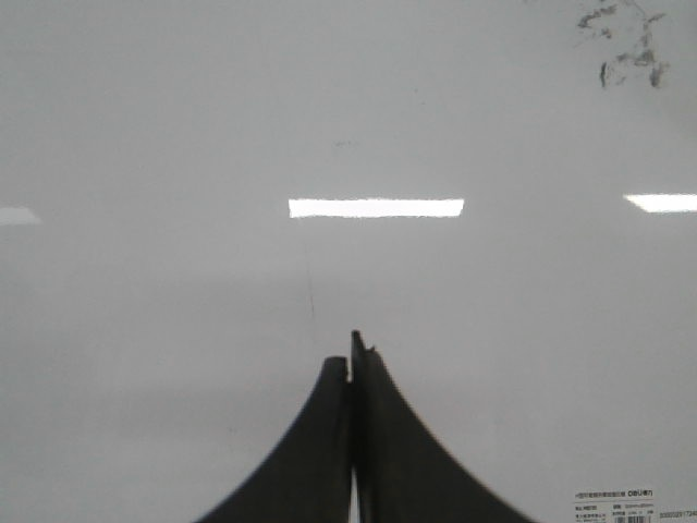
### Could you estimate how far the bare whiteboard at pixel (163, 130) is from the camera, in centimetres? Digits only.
31.8

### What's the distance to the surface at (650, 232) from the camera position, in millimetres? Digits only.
327

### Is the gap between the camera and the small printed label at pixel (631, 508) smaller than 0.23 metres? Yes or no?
No

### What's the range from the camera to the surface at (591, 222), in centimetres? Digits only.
32.5

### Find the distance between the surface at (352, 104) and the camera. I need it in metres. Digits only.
0.318

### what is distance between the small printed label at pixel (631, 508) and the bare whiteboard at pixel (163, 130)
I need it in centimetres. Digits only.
37.8

